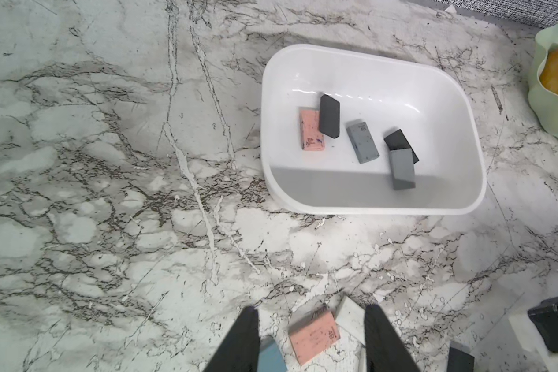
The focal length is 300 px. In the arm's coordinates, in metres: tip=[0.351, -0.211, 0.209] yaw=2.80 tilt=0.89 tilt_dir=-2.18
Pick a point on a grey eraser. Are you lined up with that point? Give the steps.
Grey eraser: pixel (357, 130)
Where the gripper would land, going straight down: (240, 290)
Gap right in the picture ≈ 0.121 m
Gap up in the picture ≈ 0.160 m
Picture right, in the arm's axes = (cos(yaw), sin(yaw)) = (cos(2.80), sin(2.80)) = (-0.942, 0.335)
Picture up, in the arm's axes = (-sin(yaw), cos(yaw)) = (-0.335, -0.942)
Move = gap right × picture right + gap up × picture up = 0.121 × (-0.942, 0.335) + 0.160 × (-0.335, -0.942) = (-0.168, -0.110) m
Goal = tip + move = (0.351, -0.211) + (-0.168, -0.110) = (0.183, -0.321) m
Distance to move = √((-0.168)² + (-0.110)²) = 0.201 m
Lined up (within 0.02 m)? 0.201 ≥ 0.02, so no
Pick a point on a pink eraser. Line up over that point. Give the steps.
Pink eraser: pixel (310, 339)
Where the gripper would land, going straight down: (240, 290)
Gap right in the picture ≈ 0.065 m
Gap up in the picture ≈ -0.039 m
Picture right, in the arm's axes = (cos(yaw), sin(yaw)) = (cos(2.80), sin(2.80)) = (-0.942, 0.335)
Picture up, in the arm's axes = (-sin(yaw), cos(yaw)) = (-0.335, -0.942)
Move = gap right × picture right + gap up × picture up = 0.065 × (-0.942, 0.335) + (-0.039) × (-0.335, -0.942) = (-0.048, 0.059) m
Goal = tip + move = (0.351, -0.211) + (-0.048, 0.059) = (0.303, -0.152) m
Distance to move = √((-0.048)² + 0.059²) = 0.076 m
Lined up already (within 0.02 m)? 0.076 ≥ 0.02, so no
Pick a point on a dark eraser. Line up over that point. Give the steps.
Dark eraser: pixel (328, 124)
Where the gripper would land, going straight down: (240, 290)
Gap right in the picture ≈ 0.084 m
Gap up in the picture ≈ 0.159 m
Picture right, in the arm's axes = (cos(yaw), sin(yaw)) = (cos(2.80), sin(2.80)) = (-0.942, 0.335)
Picture up, in the arm's axes = (-sin(yaw), cos(yaw)) = (-0.335, -0.942)
Move = gap right × picture right + gap up × picture up = 0.084 × (-0.942, 0.335) + 0.159 × (-0.335, -0.942) = (-0.132, -0.122) m
Goal = tip + move = (0.351, -0.211) + (-0.132, -0.122) = (0.219, -0.333) m
Distance to move = √((-0.132)² + (-0.122)²) = 0.180 m
Lined up already (within 0.02 m)? 0.180 ≥ 0.02, so no
